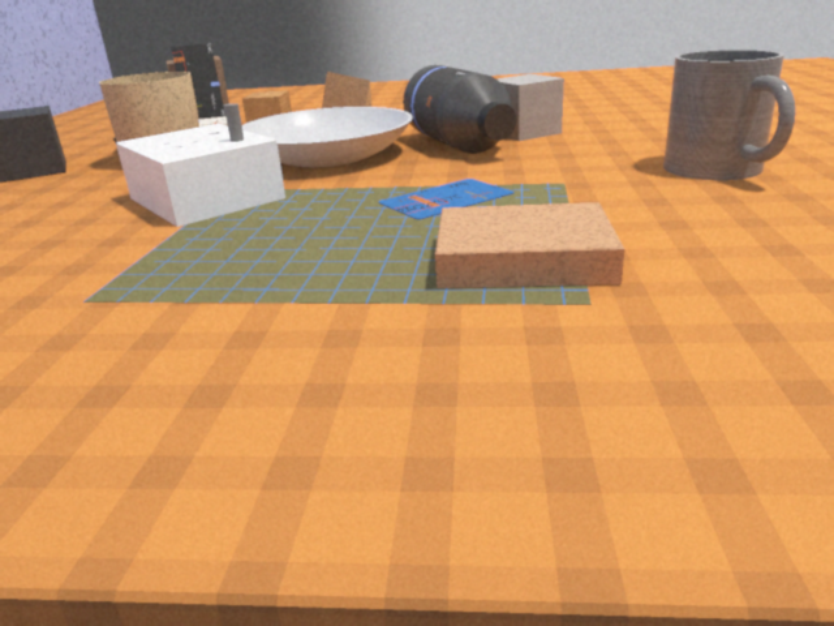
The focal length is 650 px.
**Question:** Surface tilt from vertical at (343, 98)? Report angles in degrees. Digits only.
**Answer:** 18

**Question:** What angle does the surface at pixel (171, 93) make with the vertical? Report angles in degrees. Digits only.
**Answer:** 1

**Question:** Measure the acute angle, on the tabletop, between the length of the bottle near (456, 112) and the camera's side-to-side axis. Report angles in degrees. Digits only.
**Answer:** 68

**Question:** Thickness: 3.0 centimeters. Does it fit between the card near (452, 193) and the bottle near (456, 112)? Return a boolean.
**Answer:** true

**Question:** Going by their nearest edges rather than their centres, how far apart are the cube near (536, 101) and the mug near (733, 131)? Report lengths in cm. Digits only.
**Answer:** 14.0

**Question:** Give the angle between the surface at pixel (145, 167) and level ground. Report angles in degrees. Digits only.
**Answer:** 90

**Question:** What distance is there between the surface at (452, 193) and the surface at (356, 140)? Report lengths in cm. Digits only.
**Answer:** 10.9

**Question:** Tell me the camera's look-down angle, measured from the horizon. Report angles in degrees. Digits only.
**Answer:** 27

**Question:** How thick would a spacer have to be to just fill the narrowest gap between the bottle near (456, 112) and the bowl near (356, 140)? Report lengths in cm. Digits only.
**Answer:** 0.6

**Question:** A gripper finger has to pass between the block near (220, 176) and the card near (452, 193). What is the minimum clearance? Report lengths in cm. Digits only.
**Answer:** 7.8

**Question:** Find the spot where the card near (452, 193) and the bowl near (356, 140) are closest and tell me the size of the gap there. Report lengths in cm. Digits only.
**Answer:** 8.3

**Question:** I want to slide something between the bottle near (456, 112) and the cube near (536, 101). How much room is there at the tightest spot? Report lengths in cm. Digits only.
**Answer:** 1.4

